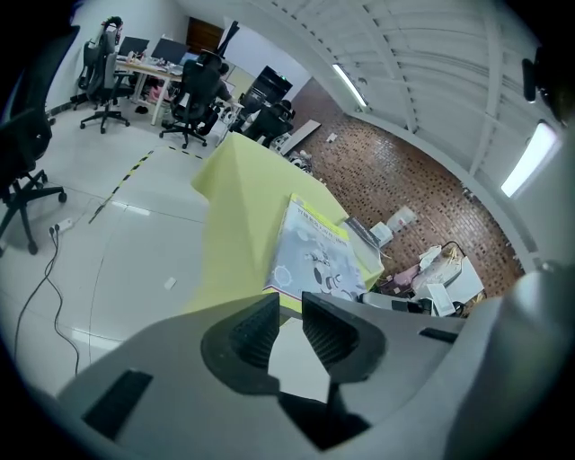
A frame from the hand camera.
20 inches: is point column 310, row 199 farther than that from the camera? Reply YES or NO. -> NO
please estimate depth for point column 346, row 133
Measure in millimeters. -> around 3242 millimeters
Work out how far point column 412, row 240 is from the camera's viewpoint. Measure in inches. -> around 72.7 inches
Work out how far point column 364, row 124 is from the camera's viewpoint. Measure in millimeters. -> around 2855 millimeters
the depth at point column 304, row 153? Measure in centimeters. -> around 396.2 centimeters
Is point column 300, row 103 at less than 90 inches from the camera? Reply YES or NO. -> NO
